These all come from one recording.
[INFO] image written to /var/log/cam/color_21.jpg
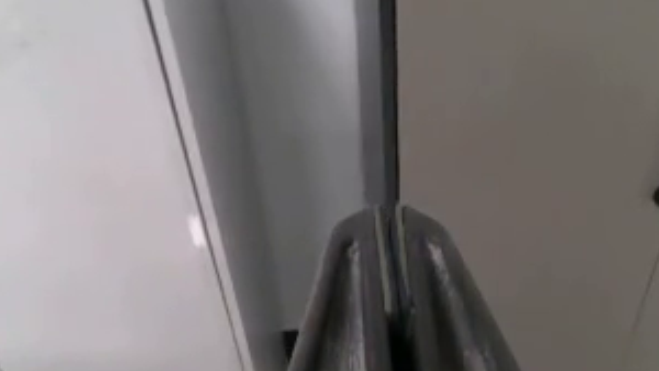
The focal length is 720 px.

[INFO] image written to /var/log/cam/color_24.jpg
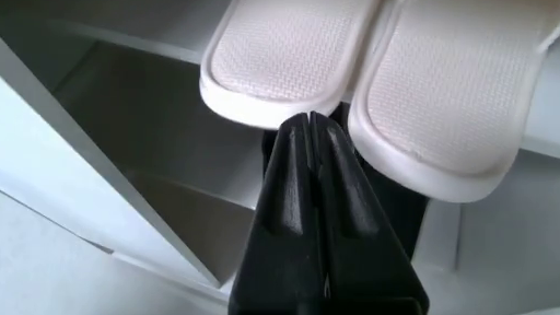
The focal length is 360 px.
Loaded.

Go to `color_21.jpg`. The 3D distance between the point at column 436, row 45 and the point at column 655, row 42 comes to eight inches.
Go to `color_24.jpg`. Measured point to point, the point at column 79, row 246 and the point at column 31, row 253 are four inches apart.
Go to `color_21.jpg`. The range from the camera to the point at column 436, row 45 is twenty-four inches.
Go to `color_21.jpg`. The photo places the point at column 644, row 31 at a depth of twenty-five inches.
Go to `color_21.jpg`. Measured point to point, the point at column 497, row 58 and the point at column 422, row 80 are three inches apart.
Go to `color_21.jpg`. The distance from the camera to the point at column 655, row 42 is twenty-five inches.
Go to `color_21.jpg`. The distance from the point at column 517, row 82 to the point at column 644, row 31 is five inches.
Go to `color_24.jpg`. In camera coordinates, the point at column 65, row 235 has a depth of thirty-three inches.
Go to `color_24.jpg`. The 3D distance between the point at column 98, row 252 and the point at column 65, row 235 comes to four inches.
